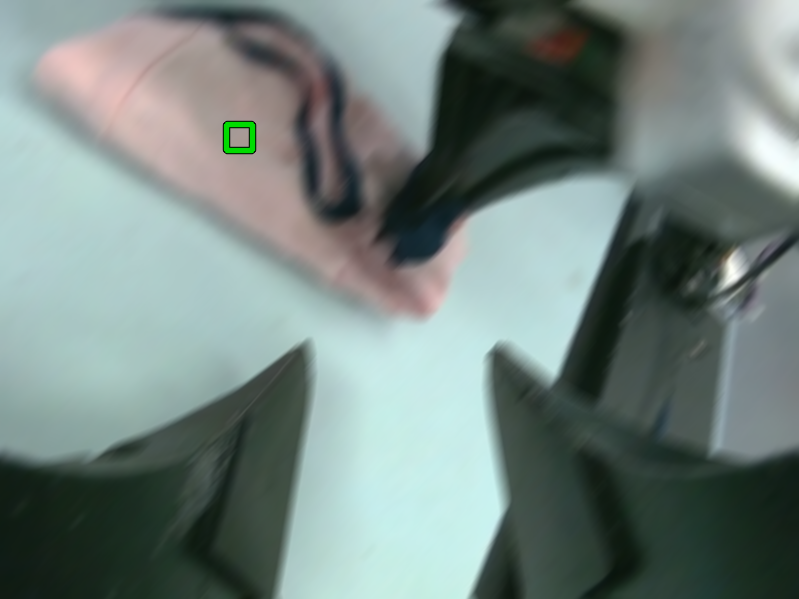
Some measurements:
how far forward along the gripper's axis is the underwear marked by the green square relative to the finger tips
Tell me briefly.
Around 11.3 centimeters to go.
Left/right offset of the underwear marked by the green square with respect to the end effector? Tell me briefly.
I'd say 7.1 centimeters to the left.
